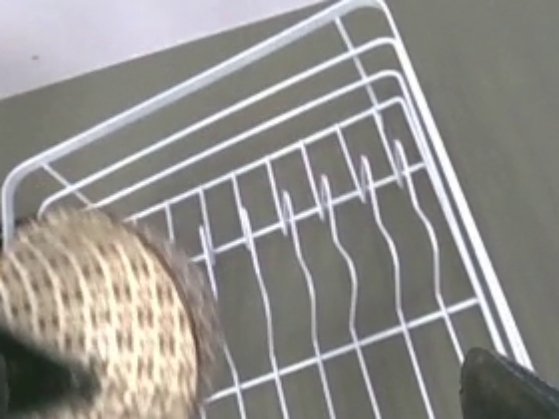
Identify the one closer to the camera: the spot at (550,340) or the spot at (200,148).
the spot at (550,340)
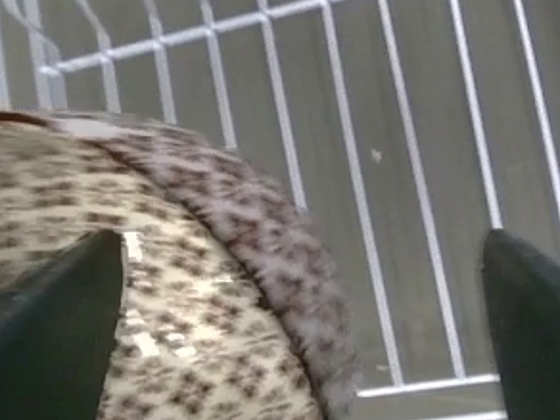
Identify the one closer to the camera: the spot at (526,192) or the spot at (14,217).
the spot at (14,217)
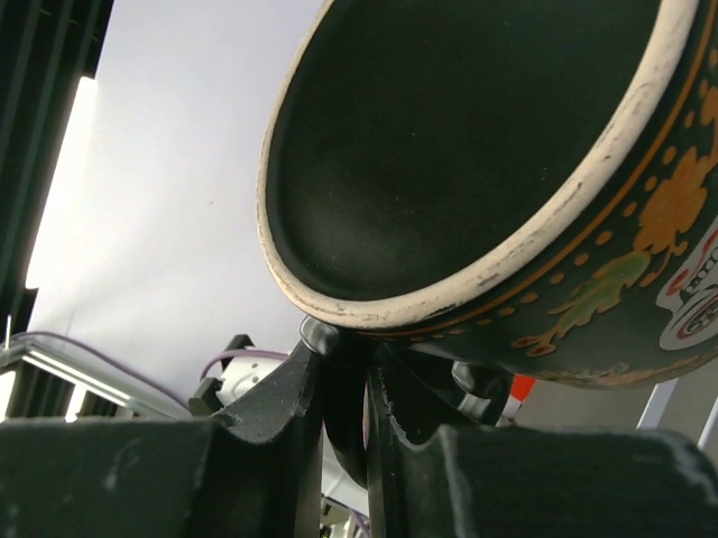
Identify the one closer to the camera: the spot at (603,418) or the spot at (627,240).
the spot at (627,240)
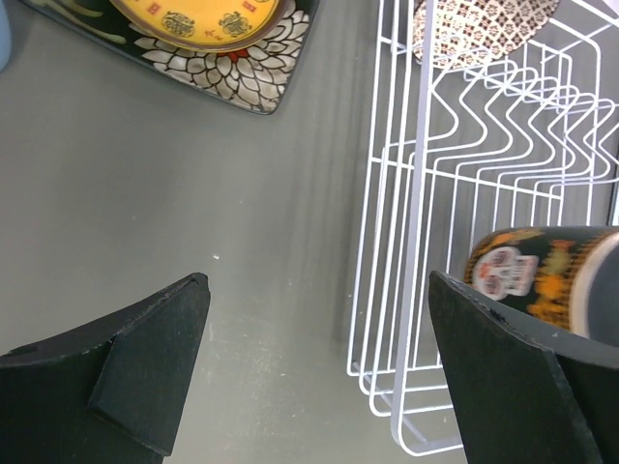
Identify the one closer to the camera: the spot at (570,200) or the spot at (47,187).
the spot at (47,187)
